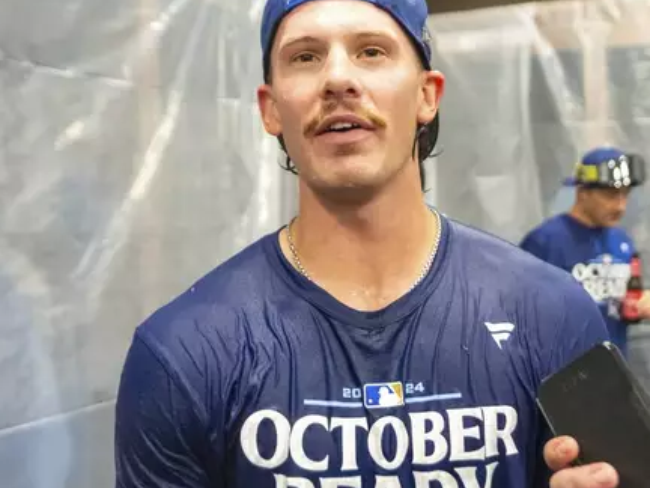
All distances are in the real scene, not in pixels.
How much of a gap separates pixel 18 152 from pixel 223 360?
0.72 m

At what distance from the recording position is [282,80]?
0.90 metres

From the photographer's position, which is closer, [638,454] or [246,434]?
[638,454]

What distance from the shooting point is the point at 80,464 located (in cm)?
145

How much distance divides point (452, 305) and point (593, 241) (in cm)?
147

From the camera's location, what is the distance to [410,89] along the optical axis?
89 cm

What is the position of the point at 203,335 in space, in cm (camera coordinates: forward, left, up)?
(81, 13, -10)

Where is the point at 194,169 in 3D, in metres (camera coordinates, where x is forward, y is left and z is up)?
(1.77, 0.30, 0.17)

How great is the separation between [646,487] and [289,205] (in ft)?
5.54

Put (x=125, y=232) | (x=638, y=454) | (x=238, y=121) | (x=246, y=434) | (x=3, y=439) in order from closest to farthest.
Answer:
(x=638, y=454)
(x=246, y=434)
(x=3, y=439)
(x=125, y=232)
(x=238, y=121)

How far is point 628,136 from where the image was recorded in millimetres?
2249

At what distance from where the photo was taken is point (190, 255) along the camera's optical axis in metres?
1.76

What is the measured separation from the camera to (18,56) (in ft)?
4.34

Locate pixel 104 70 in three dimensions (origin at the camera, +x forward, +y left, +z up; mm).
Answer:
(1513, 428, 339)

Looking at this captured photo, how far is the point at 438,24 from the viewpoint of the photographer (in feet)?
8.57

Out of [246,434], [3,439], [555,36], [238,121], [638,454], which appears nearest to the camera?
[638,454]

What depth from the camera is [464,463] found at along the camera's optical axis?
2.53 ft

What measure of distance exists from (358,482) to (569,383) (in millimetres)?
278

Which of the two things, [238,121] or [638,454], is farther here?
[238,121]

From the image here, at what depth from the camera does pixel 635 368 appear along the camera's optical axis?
2.25 metres

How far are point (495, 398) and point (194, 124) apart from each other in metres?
1.18

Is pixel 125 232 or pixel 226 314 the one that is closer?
pixel 226 314

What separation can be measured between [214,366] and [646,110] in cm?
187
